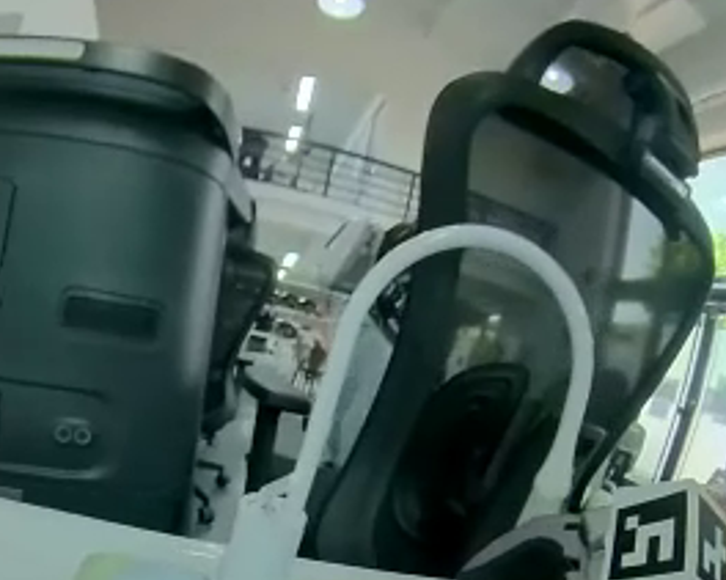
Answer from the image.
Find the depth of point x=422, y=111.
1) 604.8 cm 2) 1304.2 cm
1)
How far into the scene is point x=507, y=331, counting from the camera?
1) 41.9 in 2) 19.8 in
2)
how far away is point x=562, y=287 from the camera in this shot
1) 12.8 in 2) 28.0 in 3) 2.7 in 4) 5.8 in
1)
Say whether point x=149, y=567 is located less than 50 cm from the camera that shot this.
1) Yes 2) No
1)
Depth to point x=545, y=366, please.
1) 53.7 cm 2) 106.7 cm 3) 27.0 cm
1)
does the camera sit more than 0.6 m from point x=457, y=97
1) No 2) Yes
1)
